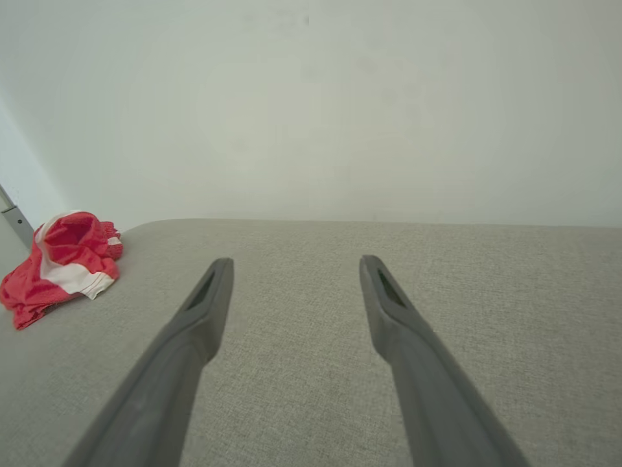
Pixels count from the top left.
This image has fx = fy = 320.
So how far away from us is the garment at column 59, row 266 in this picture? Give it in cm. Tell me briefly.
I'd estimate 39.6 centimetres.
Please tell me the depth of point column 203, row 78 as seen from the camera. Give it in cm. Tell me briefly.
That's 57.7 centimetres.
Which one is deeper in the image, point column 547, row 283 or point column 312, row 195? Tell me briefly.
It's point column 312, row 195.
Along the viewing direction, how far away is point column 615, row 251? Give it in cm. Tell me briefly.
It's 24.3 centimetres away.
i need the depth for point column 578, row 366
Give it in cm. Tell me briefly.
It's about 16.6 centimetres away.
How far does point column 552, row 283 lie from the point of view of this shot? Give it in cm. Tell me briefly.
Point column 552, row 283 sits about 22.5 centimetres away.
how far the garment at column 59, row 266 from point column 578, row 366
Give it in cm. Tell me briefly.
I'd say 52.6 centimetres.
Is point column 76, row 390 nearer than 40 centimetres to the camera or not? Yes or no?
yes
